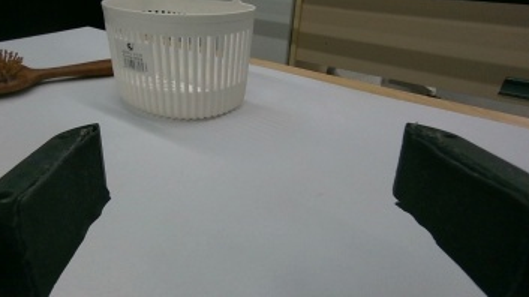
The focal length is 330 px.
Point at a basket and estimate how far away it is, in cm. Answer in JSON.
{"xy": [179, 36], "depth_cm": 27.7}
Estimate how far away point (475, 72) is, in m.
1.17
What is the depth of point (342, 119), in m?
0.33
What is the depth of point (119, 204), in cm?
21.1
